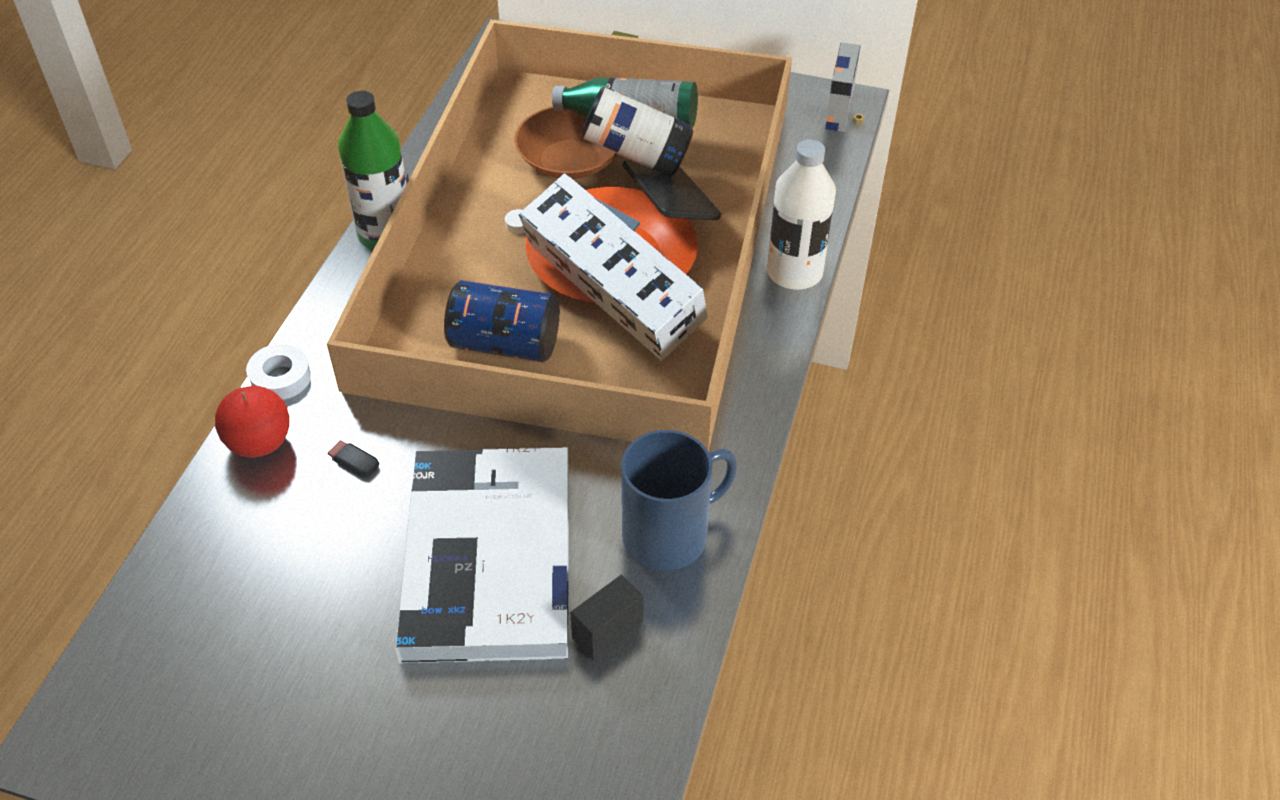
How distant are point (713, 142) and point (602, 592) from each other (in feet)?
2.344

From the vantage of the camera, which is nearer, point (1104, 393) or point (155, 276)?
point (1104, 393)

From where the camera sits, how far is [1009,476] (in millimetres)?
2102

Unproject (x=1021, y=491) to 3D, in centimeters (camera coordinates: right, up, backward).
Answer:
(61.2, -14.7, -208.3)

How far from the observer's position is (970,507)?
206.1 centimetres

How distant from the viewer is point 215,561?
4.076 feet

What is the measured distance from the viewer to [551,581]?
3.927 ft

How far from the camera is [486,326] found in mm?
1363

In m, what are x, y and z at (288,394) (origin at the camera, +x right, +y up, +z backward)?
(-0.372, 0.006, -1.373)

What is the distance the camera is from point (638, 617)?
46.74 inches

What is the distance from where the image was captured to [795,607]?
193.9cm

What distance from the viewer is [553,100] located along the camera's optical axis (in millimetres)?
1612

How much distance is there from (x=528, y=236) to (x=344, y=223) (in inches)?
44.88

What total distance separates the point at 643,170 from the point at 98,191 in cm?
145.4

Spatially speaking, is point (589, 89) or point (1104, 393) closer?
point (589, 89)

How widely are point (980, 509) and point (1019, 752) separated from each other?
413 mm

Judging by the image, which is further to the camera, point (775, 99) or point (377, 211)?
point (775, 99)
